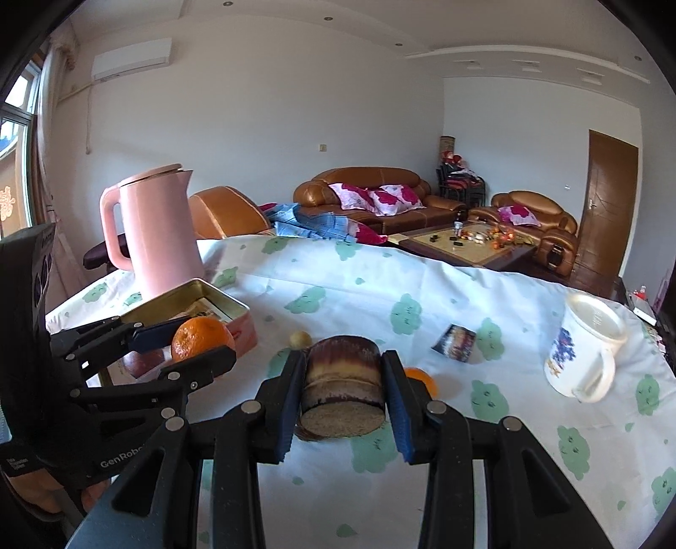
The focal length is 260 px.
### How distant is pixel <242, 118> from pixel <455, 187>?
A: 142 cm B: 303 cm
B

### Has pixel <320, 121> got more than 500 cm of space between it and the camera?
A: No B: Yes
A

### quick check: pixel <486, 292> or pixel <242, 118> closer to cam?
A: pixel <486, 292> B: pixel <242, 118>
A

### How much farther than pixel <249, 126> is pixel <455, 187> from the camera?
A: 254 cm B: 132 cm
B

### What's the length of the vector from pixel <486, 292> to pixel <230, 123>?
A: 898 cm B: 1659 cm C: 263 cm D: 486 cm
C

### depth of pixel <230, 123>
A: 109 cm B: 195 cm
B

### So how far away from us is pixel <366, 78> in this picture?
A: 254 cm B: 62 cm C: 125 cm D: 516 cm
A

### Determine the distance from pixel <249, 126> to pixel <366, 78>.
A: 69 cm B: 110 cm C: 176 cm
C

